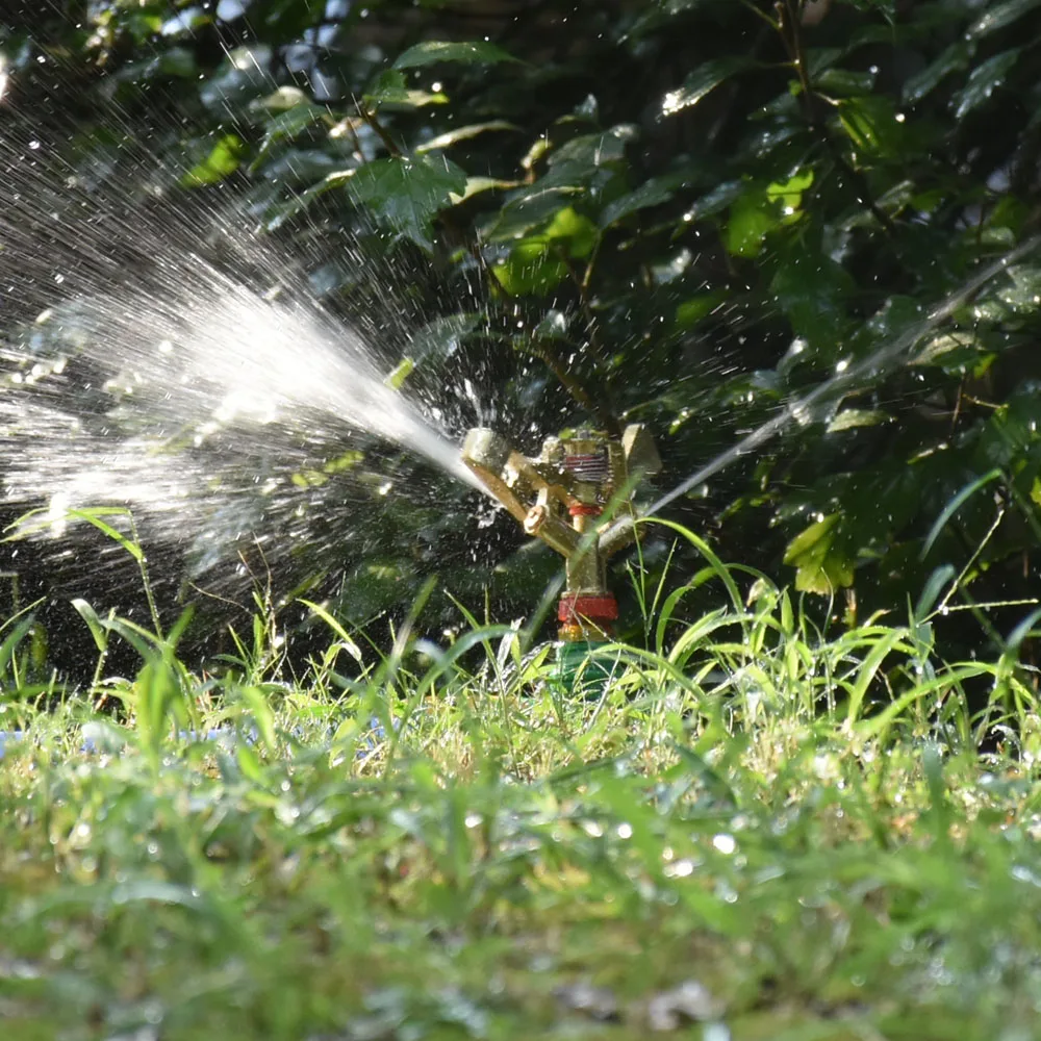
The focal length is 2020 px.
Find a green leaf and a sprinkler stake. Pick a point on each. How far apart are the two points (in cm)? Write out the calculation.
Green leaf: pixel (452, 54), depth ~ 130.9 cm
Sprinkler stake: pixel (573, 519), depth ~ 126.8 cm
Gap in the image plane ~ 31.2 cm
Depth gap = 130.9 - 126.8 = 4.1 cm
Total distance = sqrt(gap in the image plane**2 + depth gap**2) = sqrt(31.2**2 + 4.1**2) = 31.5 cm
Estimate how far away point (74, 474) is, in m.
1.723
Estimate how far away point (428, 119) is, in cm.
166.7
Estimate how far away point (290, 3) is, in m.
1.580
